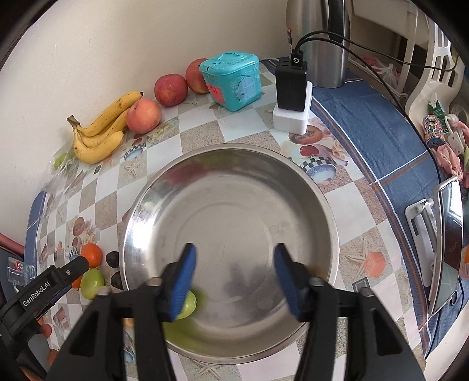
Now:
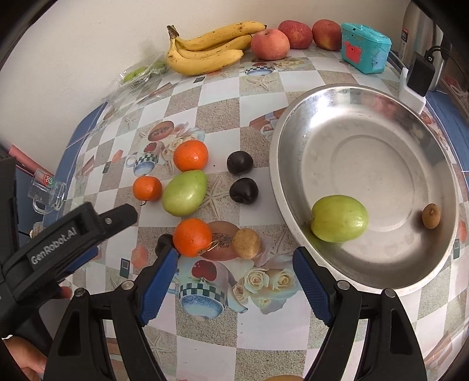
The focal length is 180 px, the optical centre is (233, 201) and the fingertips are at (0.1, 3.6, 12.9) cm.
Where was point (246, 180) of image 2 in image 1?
[118, 274]
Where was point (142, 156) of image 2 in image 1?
[71, 249]
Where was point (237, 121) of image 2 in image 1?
[116, 216]
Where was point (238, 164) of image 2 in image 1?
[113, 261]
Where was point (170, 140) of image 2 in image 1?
[84, 236]
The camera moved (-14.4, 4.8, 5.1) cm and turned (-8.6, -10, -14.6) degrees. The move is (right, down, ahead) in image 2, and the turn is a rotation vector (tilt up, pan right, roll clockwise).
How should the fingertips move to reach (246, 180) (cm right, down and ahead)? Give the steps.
In image 1: (118, 274)
Lens distortion: too large to triangulate
Depth ≈ 16.7 cm
Right of the camera = (x - centre x) · depth / focal length = (246 - 233) · 16.7 / 180 = 1.2 cm
Down from the camera = (y - centre y) · depth / focal length = (180 - 201) · 16.7 / 180 = -1.9 cm
Offset = (right, down, depth) - fingertips = (1.2, -1.9, 16.7) - (0.1, 3.6, 12.9) = (1.1, -5.5, 3.8) cm
Between the fingers? no
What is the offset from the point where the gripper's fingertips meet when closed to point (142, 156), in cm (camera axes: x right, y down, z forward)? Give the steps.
In image 1: (71, 249)
Lens distortion: too large to triangulate
Depth ≈ 25.2 cm
Right of the camera ≈ -14.5 cm
Down from the camera ≈ -7.2 cm
Offset = (right, down, depth) - fingertips = (-14.5, -7.2, 25.2) - (0.1, 3.6, 12.9) = (-14.6, -10.8, 12.3) cm
Between the fingers? no
